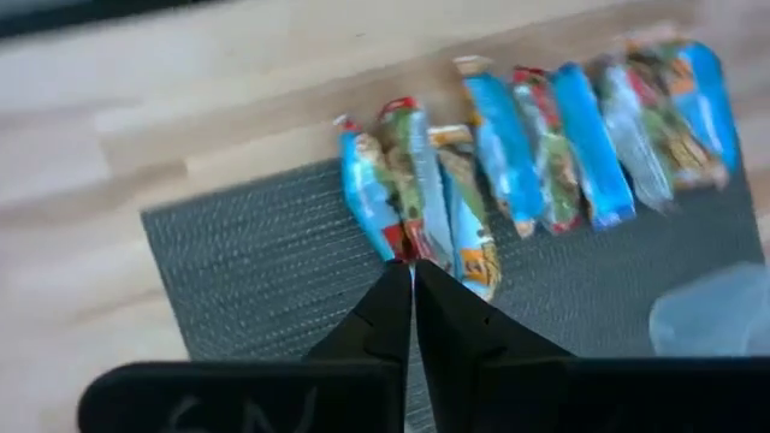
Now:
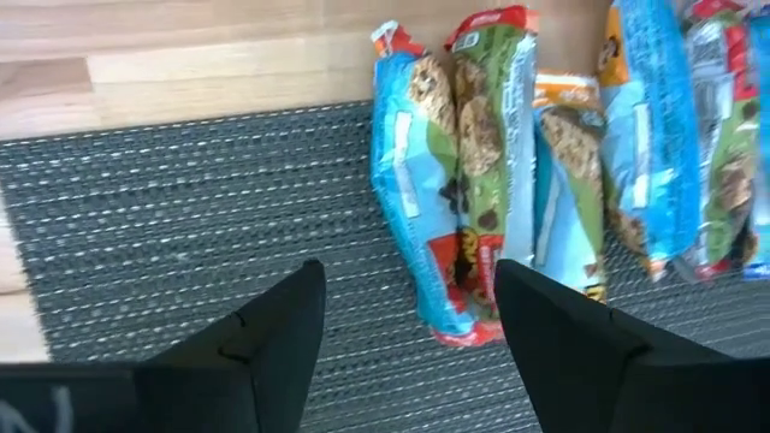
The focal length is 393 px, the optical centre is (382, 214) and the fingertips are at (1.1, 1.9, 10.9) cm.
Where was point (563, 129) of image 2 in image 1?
[448, 156]
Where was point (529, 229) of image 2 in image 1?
[444, 214]
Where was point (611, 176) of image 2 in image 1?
[488, 177]
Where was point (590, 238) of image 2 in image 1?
[476, 215]
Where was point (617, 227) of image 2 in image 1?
[497, 207]
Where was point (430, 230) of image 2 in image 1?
[381, 223]
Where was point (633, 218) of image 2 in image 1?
[503, 200]
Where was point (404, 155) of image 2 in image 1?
[362, 184]
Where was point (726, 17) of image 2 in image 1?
[530, 81]
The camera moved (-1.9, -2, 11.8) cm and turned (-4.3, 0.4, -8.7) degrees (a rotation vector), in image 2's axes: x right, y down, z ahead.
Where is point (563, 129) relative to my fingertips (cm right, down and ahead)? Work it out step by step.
In image 1: (448, 156)
Lens distortion: small
Without the rotation = (448, 156) rotated by (4.3, -0.4, 8.7) degrees = (456, 136)
Shift in x = 456 - 563 = -107 px
Pixels from centre = 456 - 382 = 74 px
Depth = (focal length * move right - pixels from centre * move ahead) / shift = (393 * (-1.9) - 74 * 11.8) / (-107) = (-746.7 - 873.2) / (-107) = -1619.9 / (-107) = 15.1 cm
Right of the camera = (x - centre x) * depth / focal length = (563 - 382) * 15.1 / 393 = 7.0 cm
Down from the camera = (y - centre y) * depth / focal length = (129 - 214) * 15.1 / 393 = -3.3 cm
Offset = (right, down, depth) - fingertips = (7.0, -3.3, 15.1) - (1.1, 1.9, 10.9) = (5.9, -5.2, 4.2) cm
Between the fingers? no
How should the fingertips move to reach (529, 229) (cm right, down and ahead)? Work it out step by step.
In image 1: (444, 214)
Lens distortion: small
Without the rotation = (444, 214) rotated by (4.3, -0.4, 8.7) degrees = (443, 194)
Shift in x = 443 - 529 = -86 px
Pixels from centre = 443 - 382 = 61 px
Depth = (focal length * move right - pixels from centre * move ahead) / shift = (393 * (-1.9) - 61 * 11.8) / (-86) = (-746.7 - 719.8) / (-86) = -1466.5 / (-86) = 17.1 cm
Right of the camera = (x - centre x) * depth / focal length = (529 - 382) * 17.1 / 393 = 6.4 cm
Down from the camera = (y - centre y) * depth / focal length = (229 - 214) * 17.1 / 393 = 0.7 cm
Offset = (right, down, depth) - fingertips = (6.4, 0.7, 17.1) - (1.1, 1.9, 10.9) = (5.3, -1.2, 6.2) cm
Between the fingers? no
